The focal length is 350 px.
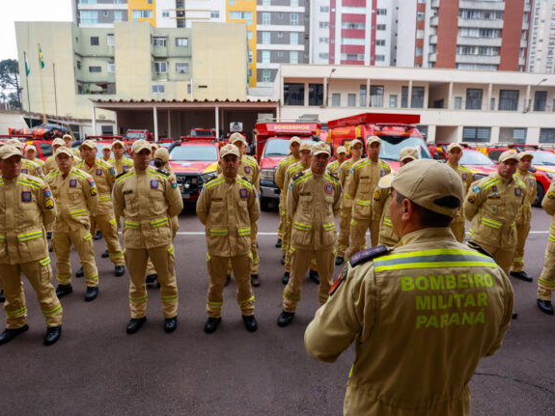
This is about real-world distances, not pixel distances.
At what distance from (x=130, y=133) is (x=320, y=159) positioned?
19207 mm

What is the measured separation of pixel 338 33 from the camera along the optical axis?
193ft

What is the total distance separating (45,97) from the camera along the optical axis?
41.3m

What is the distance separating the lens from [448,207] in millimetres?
1339

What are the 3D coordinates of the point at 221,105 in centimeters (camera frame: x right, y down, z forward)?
(-431, -783, 2620)

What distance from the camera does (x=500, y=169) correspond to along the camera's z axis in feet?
15.0

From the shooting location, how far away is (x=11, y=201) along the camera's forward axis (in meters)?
3.58

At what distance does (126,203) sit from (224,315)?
1.82 m

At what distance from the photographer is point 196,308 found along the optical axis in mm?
4543

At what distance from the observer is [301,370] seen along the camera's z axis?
3.35m

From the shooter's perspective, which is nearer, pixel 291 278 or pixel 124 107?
pixel 291 278

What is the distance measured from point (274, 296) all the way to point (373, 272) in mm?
3741

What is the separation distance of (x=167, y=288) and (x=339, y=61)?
6267cm

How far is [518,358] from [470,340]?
2.93 metres

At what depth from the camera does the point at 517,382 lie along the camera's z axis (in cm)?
326

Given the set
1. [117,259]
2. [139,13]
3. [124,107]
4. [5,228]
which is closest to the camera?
[5,228]

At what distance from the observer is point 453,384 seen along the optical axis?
149 cm

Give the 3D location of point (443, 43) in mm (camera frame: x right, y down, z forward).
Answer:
(24573, -24364, 51647)

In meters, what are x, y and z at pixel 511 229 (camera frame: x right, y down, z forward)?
(2.86, 0.26, 4.36)

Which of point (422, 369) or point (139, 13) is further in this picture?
point (139, 13)

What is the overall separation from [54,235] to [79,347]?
196cm

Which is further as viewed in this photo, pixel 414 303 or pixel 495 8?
pixel 495 8

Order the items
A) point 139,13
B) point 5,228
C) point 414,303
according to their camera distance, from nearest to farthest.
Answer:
1. point 414,303
2. point 5,228
3. point 139,13
